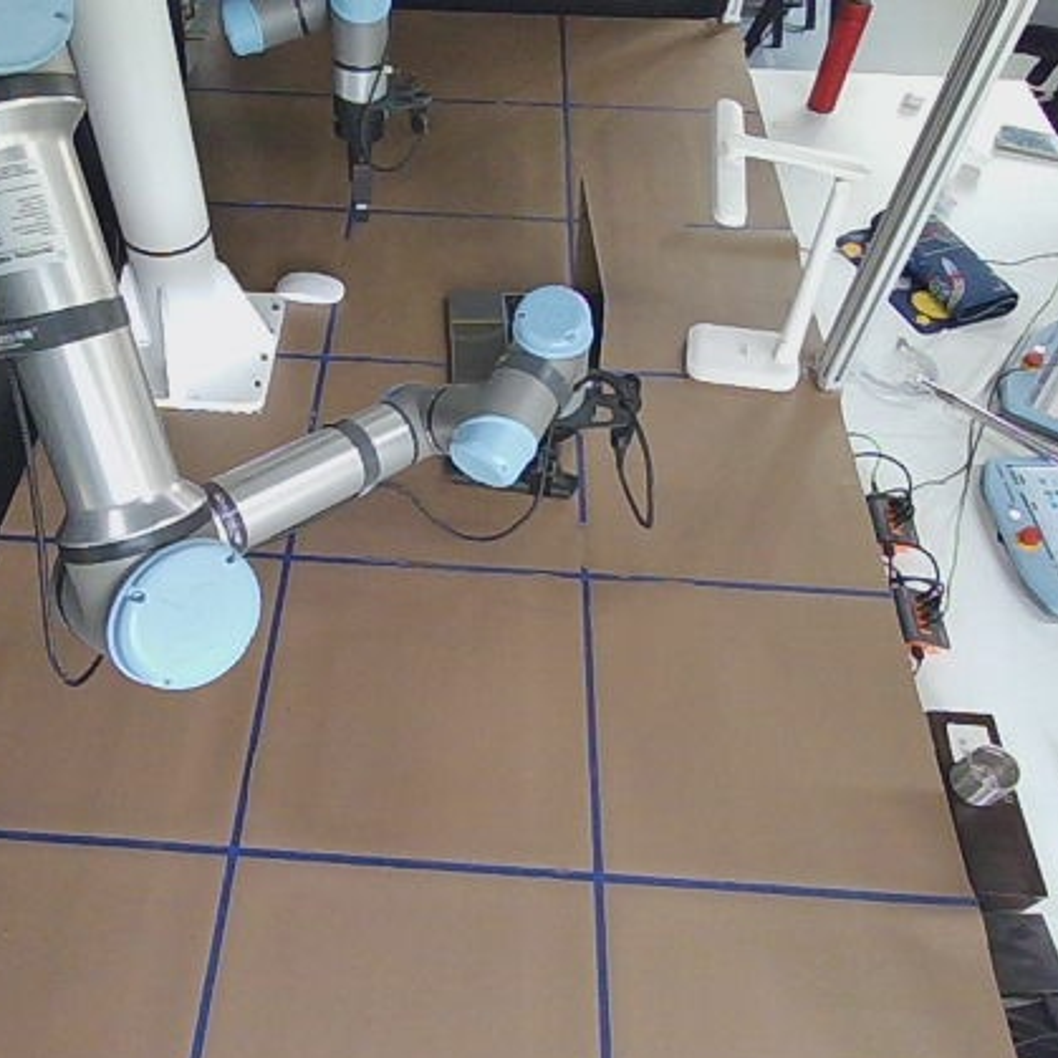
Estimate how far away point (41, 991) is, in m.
0.942
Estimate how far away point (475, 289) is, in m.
1.575
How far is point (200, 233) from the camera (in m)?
1.276
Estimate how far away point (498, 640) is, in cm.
118.0
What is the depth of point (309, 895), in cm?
99.9
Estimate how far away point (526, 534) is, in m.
1.278
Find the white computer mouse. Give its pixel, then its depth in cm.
(304, 286), 155.3 cm
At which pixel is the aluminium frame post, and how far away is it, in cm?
(986, 41), 102.3 cm
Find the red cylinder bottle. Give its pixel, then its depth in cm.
(844, 41), 201.2 cm
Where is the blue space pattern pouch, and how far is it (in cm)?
(943, 284), 172.0 cm
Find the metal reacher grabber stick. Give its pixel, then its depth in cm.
(910, 369), 162.2 cm
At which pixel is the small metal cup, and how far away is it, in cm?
(986, 773), 108.6 cm
